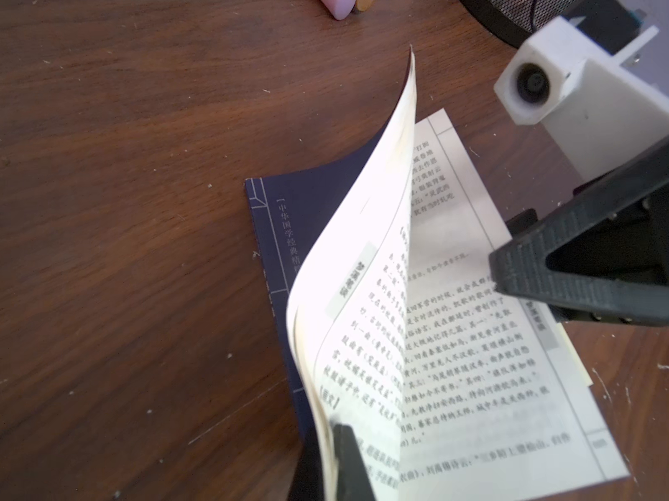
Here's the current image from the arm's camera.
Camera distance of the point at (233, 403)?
0.131 metres

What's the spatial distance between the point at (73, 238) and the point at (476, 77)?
0.362 metres

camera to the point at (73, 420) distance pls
0.111 metres

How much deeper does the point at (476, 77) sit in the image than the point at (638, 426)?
0.092 metres

